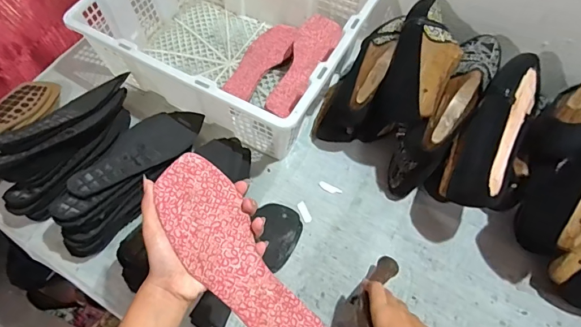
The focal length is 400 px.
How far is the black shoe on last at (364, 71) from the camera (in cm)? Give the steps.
Opposite edges: (395, 17), (329, 142)
True size ≈ 25.1 cm
Size in pixels = √((395 − 329)² + (142 − 17)²) = 141 px
Depth = focal length × true size ÷ size in pixels = 400 × 25.1 ÷ 141 = 71.2 cm
